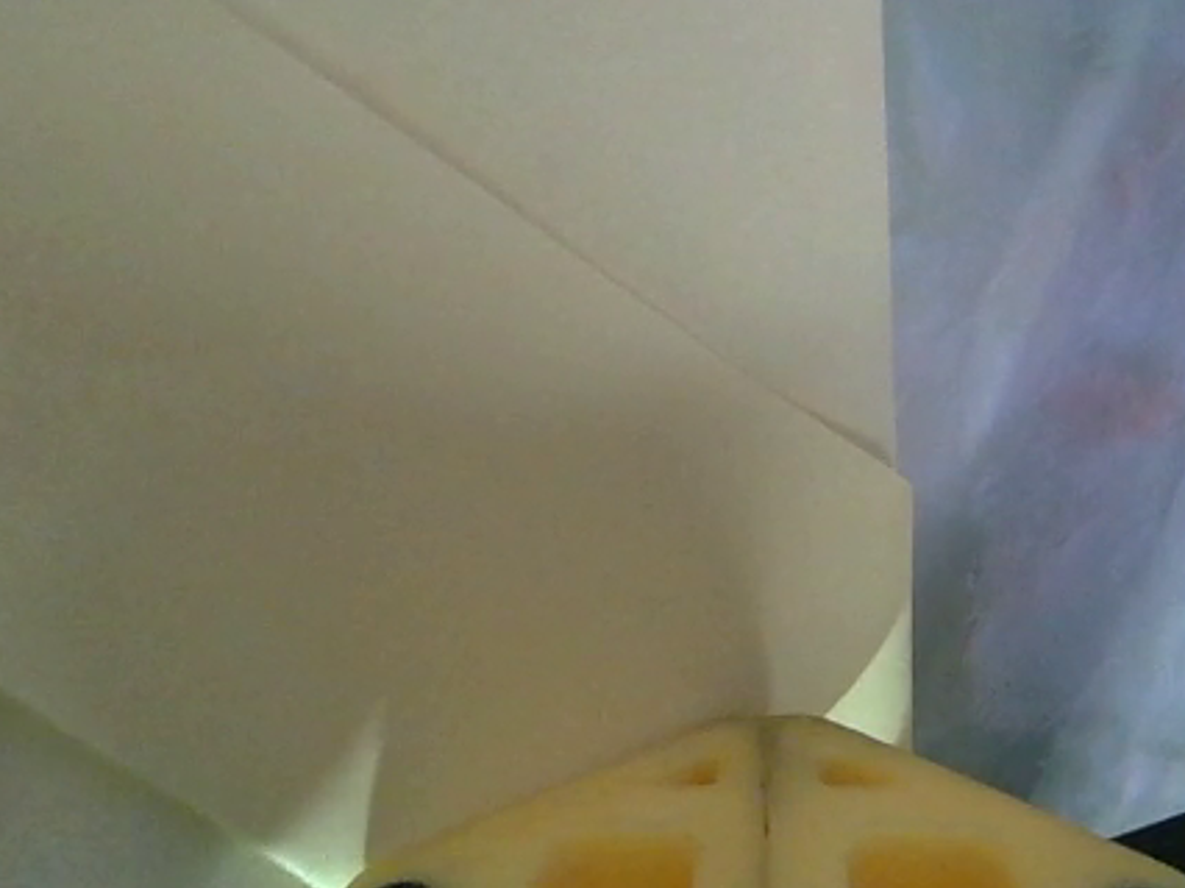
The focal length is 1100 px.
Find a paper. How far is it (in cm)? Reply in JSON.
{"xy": [287, 469], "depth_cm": 5.9}
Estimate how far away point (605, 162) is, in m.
0.071
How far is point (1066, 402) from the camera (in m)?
0.131
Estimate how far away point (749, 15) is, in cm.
7.7
